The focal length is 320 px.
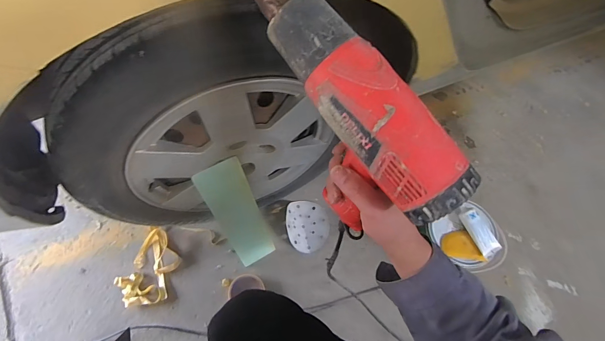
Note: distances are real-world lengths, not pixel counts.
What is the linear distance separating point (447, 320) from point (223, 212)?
0.48 m

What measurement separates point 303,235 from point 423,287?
1.765ft

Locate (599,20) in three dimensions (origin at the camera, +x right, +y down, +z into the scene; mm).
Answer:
(724, -365, 787)

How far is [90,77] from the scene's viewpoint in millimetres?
388

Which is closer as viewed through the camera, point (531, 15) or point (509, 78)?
point (531, 15)

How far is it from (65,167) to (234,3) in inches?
13.58

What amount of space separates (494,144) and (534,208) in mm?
214

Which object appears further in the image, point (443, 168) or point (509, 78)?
point (509, 78)

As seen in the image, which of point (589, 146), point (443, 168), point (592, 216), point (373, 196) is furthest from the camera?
point (589, 146)

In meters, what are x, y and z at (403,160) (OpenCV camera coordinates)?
(0.080, -0.008, 0.256)

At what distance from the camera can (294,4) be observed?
0.847ft

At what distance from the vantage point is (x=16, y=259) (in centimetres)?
85.6

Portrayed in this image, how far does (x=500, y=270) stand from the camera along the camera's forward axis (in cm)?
87.7

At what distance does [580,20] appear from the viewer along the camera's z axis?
80.0cm

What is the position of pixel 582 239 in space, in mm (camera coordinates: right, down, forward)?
(770, 190, 888)

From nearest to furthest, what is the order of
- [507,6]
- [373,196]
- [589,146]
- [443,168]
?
[443,168] < [373,196] < [507,6] < [589,146]

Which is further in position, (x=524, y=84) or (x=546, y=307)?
(x=524, y=84)

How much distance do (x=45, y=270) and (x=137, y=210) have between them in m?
0.43

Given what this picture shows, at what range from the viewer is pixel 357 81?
0.26m

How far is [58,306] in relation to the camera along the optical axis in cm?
81.6

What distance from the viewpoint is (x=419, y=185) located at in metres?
0.26

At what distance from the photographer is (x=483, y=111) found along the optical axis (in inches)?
42.24

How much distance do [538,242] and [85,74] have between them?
1.10 meters
